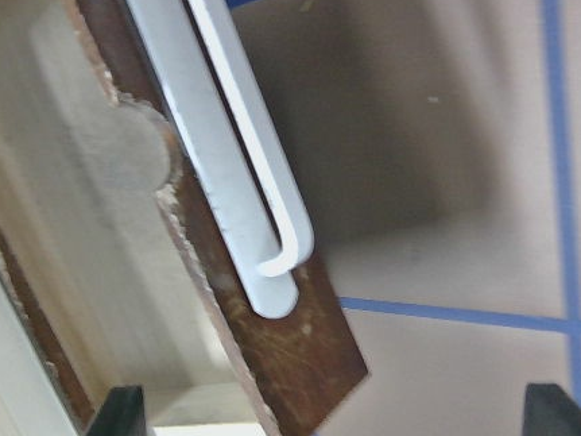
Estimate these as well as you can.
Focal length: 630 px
depth gap the surface at (88, 130) vs the handle at (228, 154) = 10 cm.
the surface at (188, 20) camera range = 27 cm.
